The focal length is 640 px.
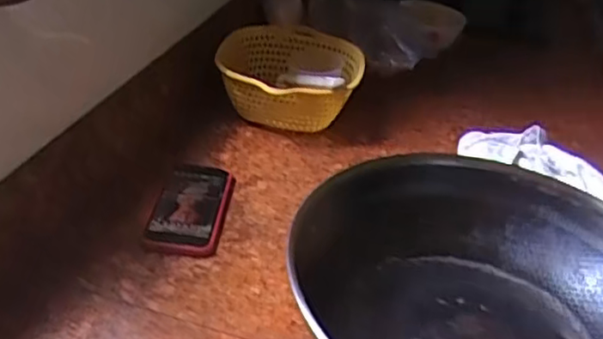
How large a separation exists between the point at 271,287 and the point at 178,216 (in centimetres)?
11.9

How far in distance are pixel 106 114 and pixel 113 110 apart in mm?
11

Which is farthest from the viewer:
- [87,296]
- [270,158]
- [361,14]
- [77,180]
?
[361,14]

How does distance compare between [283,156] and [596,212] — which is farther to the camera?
[283,156]

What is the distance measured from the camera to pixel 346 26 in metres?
0.877

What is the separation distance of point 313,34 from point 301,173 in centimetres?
22.8

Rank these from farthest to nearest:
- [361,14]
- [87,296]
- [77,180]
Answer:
[361,14] → [77,180] → [87,296]

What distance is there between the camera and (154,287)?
0.551 metres

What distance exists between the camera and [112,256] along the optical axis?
0.572m

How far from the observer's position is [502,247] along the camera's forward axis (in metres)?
0.612

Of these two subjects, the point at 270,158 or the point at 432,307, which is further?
the point at 270,158

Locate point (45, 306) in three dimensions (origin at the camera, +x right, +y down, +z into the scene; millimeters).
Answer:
(-204, 110, 515)

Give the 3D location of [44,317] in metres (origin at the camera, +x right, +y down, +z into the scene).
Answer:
(-0.203, 0.117, 0.508)

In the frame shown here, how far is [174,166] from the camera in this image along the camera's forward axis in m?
0.674

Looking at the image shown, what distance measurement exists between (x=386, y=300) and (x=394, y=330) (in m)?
0.034

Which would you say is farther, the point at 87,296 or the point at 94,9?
the point at 94,9

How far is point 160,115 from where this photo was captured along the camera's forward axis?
0.703 m

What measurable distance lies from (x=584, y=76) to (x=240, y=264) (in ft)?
2.961

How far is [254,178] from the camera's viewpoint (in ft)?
2.302

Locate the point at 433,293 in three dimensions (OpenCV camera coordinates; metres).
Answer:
(0.117, 0.111, 0.572)

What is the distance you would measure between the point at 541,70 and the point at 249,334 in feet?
2.960

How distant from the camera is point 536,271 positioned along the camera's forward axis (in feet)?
1.955

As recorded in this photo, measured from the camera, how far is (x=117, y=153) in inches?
25.02
